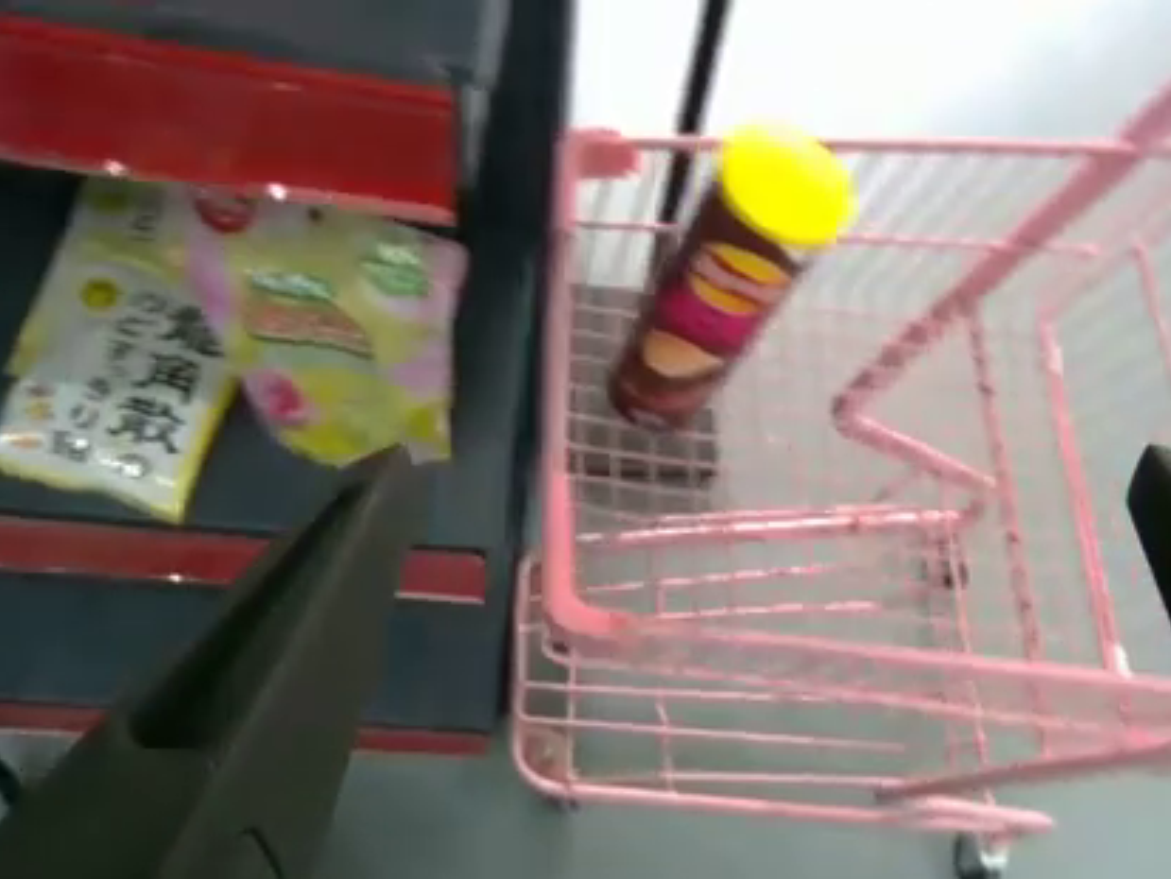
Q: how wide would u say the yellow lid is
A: That'd be about 6.4 cm.
